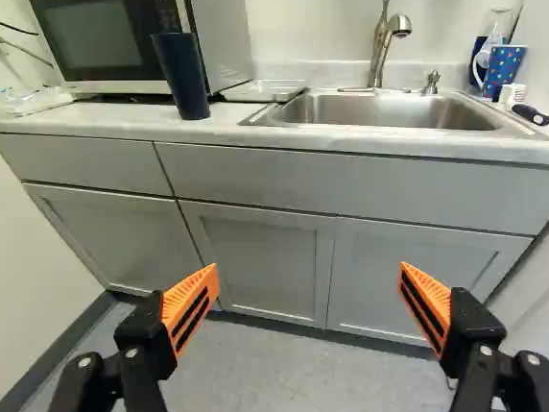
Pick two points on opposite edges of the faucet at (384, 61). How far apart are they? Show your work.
Physical span ≈ 23.2 cm
Edge pixels: (377, 88), (397, 14)
Span in the image = √((397 − 377)² + (88 − 14)²) = 77 px
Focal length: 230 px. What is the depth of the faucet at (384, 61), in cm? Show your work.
Distance from the camera = focal length × physical span / span in the image = 230 × 23.2 / 77 = 69.3 cm
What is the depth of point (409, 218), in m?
0.540
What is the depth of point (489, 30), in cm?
73.6
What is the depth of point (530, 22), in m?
0.625
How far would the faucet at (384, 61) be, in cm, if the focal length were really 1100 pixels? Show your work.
Distance from the camera = focal length × physical span / span in the image = 1100 × 23.2 / 77 = 331.4 cm
